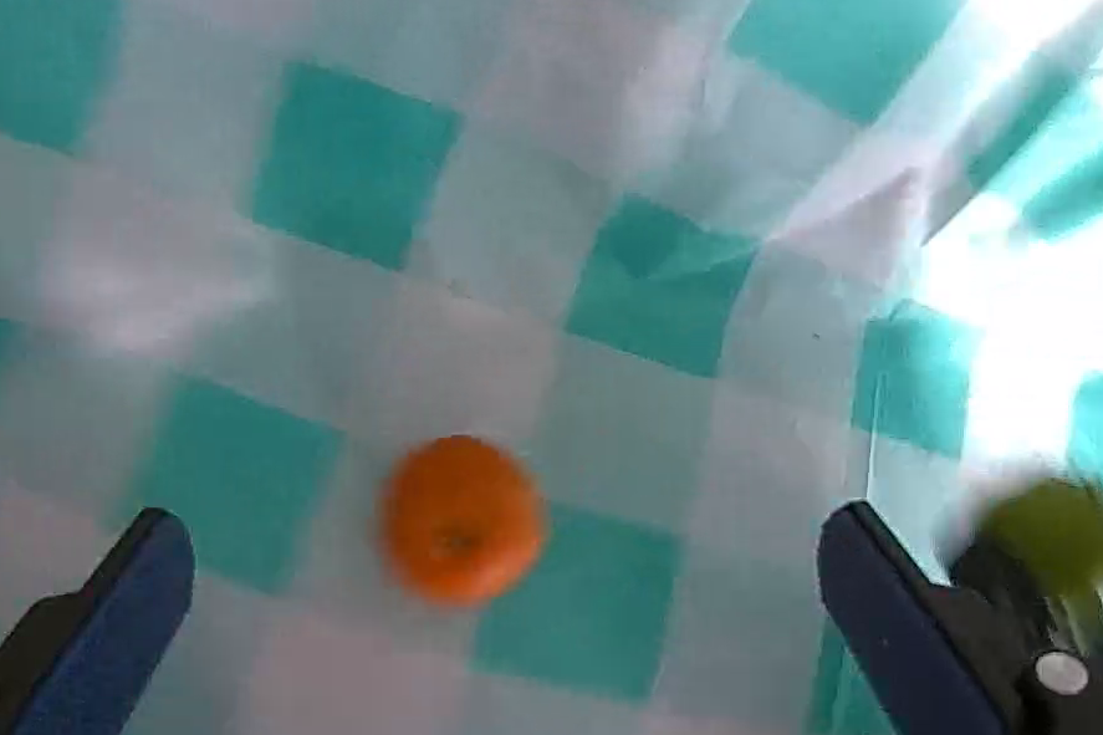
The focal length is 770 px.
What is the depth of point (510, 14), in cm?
20.6
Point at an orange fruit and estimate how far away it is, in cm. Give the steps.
Position in the image: (460, 521)
Edges: (463, 435), (463, 605)
Span in the image = 605 - 435 = 170 px
Actual span ~ 4.7 cm
Depth = focal length * actual span / span in the image = 770 * 4.7 / 170 = 21.3 cm
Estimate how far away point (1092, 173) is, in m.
0.21
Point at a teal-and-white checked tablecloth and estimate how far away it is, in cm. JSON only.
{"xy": [326, 168], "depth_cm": 23.5}
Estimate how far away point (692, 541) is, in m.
0.23
